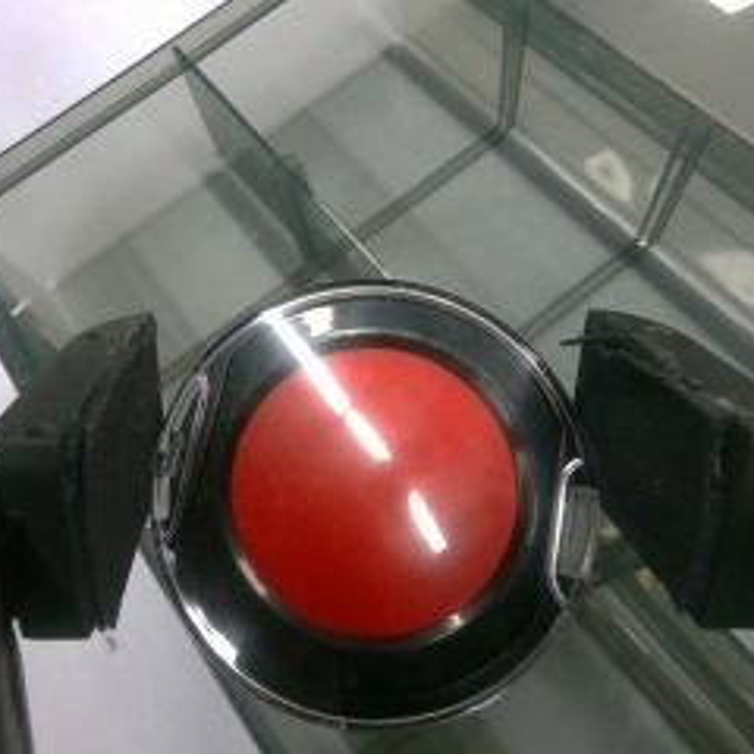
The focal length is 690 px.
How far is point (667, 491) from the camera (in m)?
0.077
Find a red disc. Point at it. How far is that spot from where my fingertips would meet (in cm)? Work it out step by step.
Where the fingertips would meet: at (373, 416), depth ≈ 11.2 cm
Red disc: at (372, 460), depth ≈ 8.5 cm
Forward = object depth − fingertip depth = 8.5 − 11.2 = -2.7 cm
Right of the fingertips ≈ -0.2 cm
Down from the fingertips ≈ 0.4 cm
Total distance = √(forward² + right² + down²) = √((-2.7)² + (-0.2)² + 0.4²) = 2.7 cm
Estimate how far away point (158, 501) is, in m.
0.086
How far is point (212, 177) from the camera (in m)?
0.194
